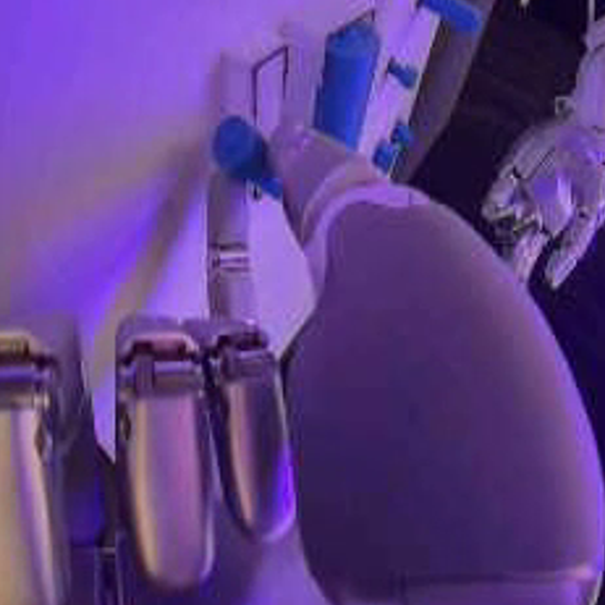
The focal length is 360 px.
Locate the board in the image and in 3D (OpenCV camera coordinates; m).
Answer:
(19,45), at (-0.063, -0.045, 0.054)

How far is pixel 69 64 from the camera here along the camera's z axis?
67 mm

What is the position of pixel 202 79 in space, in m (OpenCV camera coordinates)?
(-0.034, -0.061, 0.107)

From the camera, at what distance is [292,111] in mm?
136

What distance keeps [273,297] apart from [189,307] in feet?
0.362

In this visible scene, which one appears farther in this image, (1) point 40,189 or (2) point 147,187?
(2) point 147,187

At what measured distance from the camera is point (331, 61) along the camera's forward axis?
124 mm

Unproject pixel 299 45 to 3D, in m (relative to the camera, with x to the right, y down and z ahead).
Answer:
(-0.001, -0.075, 0.115)

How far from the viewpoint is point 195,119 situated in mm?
114

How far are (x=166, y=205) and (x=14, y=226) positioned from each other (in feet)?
0.190

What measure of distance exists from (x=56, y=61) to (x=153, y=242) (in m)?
0.070

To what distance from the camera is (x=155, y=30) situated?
82 mm

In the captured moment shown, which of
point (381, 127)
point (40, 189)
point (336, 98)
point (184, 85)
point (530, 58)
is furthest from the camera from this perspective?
point (530, 58)

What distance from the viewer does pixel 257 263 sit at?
22.2 cm

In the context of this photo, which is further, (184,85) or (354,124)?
(354,124)

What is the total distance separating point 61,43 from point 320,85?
0.322ft

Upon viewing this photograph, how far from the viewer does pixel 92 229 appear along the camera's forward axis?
0.100 m

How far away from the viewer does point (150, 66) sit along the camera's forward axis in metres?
0.087
